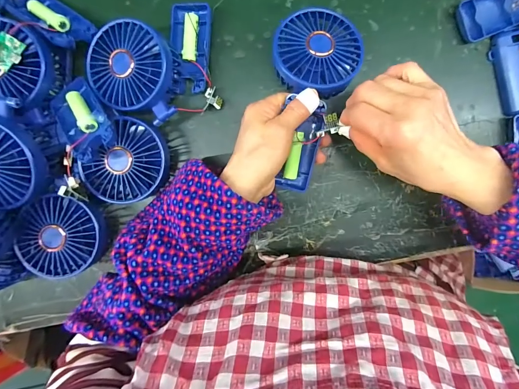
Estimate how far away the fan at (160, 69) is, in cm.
30.8
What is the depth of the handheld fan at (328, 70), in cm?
29.2
